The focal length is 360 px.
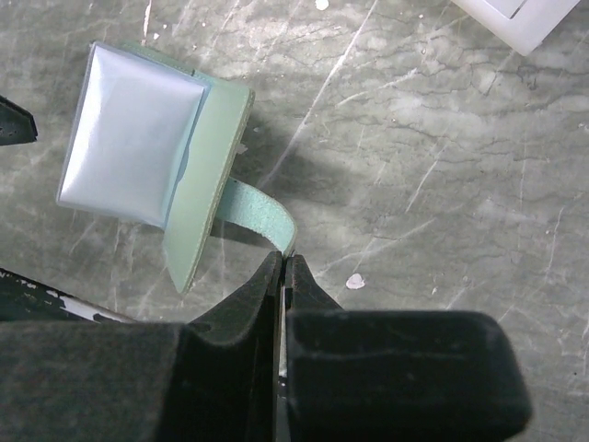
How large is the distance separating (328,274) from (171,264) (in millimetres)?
88

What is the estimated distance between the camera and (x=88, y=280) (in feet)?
0.875

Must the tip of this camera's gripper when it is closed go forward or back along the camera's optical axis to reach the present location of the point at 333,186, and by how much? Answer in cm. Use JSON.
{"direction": "forward", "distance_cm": 6.0}

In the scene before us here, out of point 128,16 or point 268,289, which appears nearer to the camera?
point 268,289

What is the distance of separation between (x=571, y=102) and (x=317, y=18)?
13.9 cm

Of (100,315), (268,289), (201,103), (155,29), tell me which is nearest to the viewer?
(268,289)

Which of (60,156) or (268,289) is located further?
(60,156)

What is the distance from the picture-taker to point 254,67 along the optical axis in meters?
0.218

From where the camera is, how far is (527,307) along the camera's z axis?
18.5 centimetres

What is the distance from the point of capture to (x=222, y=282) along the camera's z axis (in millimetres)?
235

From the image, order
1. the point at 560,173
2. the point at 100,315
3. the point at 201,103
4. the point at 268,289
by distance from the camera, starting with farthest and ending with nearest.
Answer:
1. the point at 100,315
2. the point at 201,103
3. the point at 560,173
4. the point at 268,289

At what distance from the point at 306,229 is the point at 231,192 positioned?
0.191ft

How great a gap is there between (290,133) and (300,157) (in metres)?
0.016

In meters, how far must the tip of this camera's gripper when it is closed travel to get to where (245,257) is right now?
0.086

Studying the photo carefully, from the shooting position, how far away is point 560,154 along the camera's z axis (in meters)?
0.177

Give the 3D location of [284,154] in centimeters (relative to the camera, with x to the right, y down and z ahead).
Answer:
(-1.0, -3.8, 21.6)

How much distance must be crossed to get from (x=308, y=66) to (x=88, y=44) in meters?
0.163

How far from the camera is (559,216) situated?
0.179 meters

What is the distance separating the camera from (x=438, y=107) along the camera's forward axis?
0.191 metres

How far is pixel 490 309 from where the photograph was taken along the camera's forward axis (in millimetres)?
190

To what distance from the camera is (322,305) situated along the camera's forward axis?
0.301 ft

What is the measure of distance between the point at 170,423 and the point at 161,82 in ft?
0.694

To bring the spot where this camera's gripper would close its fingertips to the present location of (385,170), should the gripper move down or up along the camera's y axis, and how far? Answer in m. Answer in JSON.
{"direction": "up", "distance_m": 0.043}

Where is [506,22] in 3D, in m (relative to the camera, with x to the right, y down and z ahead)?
(0.086, -0.082, 0.150)

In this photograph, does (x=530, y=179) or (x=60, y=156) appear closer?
(x=530, y=179)

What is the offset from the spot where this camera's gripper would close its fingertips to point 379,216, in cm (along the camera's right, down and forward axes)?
(4.7, -1.8, 5.4)

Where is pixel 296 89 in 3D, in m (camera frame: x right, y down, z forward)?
(-0.003, -0.075, 0.211)
